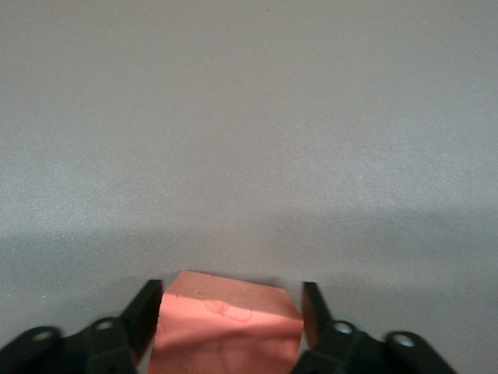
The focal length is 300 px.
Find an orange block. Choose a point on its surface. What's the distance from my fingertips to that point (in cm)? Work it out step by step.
Where the fingertips would meet: pixel (232, 304), depth ≈ 16.4 cm
Orange block: pixel (222, 325), depth ≈ 11.9 cm
Forward = object depth − fingertip depth = 11.9 − 16.4 = -4.5 cm
Right of the fingertips ≈ -0.1 cm
Down from the fingertips ≈ -0.9 cm
Straight-line distance = √(forward² + right² + down²) = √((-4.5)² + (-0.1)² + (-0.9)²) = 4.6 cm
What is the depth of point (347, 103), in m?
0.190
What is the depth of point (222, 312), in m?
0.120
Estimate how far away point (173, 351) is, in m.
0.118
